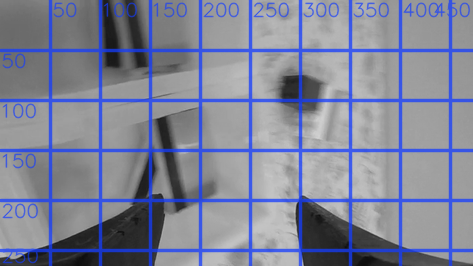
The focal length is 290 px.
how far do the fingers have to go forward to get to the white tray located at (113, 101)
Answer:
3.7 cm
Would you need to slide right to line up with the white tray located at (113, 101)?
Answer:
no
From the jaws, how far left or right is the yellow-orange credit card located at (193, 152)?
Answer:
3.3 cm to the left
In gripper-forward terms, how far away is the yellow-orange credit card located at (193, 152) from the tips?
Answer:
9.5 cm
